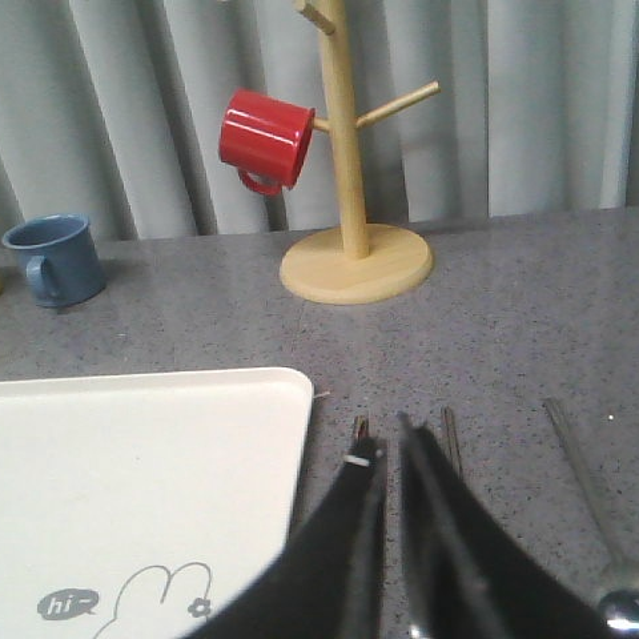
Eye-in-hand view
Q1. In gripper-forward terms, how far away is the spoon at (637, 609) from the tips?
1: 14.7 cm
2: 7.1 cm
3: 3.5 cm
A1. 1

Q2. Forward gap along the approach axis between gripper tips and the tray at (128, 498)?
1: 109.1 cm
2: 50.6 cm
3: 235.1 cm
4: 23.5 cm
A2. 4

Q3. How far vertically does the tray at (128, 498) sit from the gripper's forward line, in the gripper's own frame?
1: up 18.0 cm
2: down 18.0 cm
A3. 2

Q4. lateral/vertical alignment correction for the spoon at (637, 609)
1: right 11.6 cm and up 17.5 cm
2: left 11.6 cm and down 17.5 cm
3: right 11.6 cm and down 17.5 cm
4: left 11.6 cm and up 17.5 cm
A4. 3

Q5. Left or right of the claw is the tray at (128, 498)?
1: right
2: left
A5. 2

